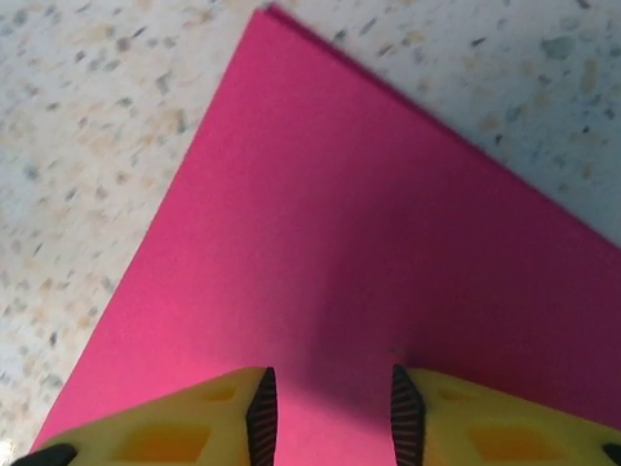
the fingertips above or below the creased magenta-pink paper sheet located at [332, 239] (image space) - Below.
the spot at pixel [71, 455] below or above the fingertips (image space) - Below.
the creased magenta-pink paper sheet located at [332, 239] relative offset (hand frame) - 0.0 cm to the left, 2.4 cm up, 1.5 cm forward.
